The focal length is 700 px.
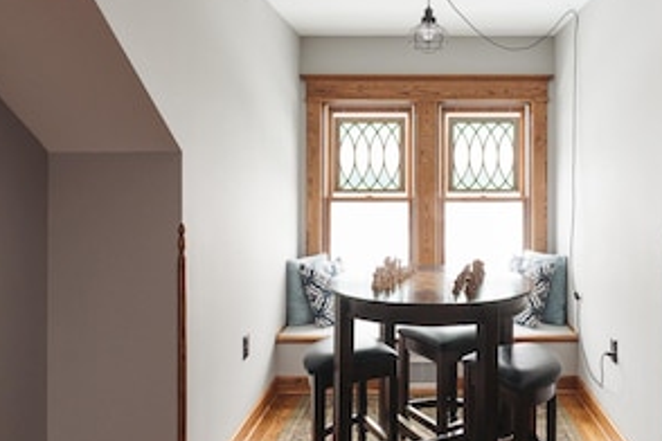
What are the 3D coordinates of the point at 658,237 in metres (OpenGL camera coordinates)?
(1.32, -0.07, -2.61)

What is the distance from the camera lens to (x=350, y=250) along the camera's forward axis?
506cm

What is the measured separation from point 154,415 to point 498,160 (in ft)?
9.93

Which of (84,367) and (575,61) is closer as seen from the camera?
(84,367)

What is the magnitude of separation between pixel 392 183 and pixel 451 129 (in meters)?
0.58

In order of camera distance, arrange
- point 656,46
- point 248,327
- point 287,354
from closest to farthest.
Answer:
point 656,46 → point 248,327 → point 287,354

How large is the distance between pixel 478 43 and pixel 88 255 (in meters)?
3.03

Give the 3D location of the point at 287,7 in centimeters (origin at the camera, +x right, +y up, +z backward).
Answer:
(-24, 128, -425)

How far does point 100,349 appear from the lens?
2.82m

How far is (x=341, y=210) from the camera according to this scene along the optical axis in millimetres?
5061

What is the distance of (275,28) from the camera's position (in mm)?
4335

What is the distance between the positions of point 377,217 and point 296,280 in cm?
75

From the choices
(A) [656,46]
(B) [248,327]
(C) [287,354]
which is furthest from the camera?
(C) [287,354]

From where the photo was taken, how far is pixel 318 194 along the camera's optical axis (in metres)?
5.01

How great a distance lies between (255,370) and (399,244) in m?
1.51

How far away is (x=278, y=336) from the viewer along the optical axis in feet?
14.6

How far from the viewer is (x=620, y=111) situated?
3.11 metres

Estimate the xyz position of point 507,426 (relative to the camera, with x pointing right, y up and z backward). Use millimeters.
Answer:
(755, -871, -2886)

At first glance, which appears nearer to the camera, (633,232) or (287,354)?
(633,232)

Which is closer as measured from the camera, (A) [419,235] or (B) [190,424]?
(B) [190,424]

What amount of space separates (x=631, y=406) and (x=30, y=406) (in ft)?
8.00

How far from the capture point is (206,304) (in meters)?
3.07

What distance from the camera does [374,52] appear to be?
4855 mm
